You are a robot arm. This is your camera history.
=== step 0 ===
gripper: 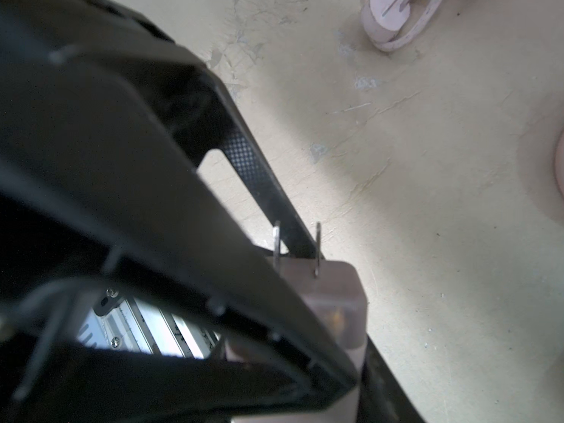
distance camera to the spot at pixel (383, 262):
20 centimetres.
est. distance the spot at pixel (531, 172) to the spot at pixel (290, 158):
18 centimetres.
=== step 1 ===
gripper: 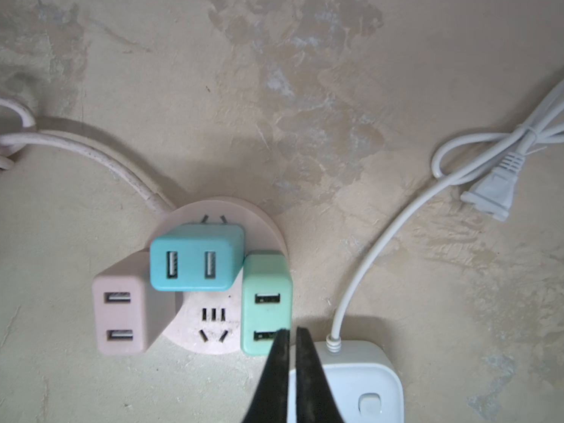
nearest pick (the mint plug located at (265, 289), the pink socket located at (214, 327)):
The mint plug.
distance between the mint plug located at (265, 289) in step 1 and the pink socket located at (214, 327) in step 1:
7 centimetres.
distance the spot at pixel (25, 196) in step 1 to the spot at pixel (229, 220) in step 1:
16 centimetres.
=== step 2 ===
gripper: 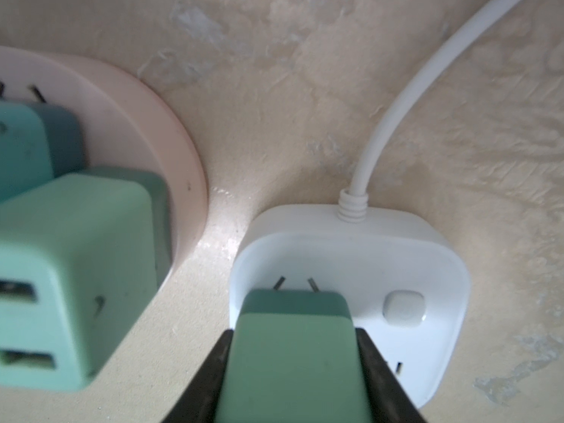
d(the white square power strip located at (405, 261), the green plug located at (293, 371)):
5 centimetres.
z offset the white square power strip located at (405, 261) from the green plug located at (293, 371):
2 centimetres.
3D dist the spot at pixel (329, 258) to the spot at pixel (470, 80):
8 centimetres.
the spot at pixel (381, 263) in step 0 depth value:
20 centimetres.
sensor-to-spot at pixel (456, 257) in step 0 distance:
19 centimetres.
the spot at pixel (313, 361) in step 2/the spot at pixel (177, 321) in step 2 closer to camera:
The spot at pixel (313, 361) in step 2.
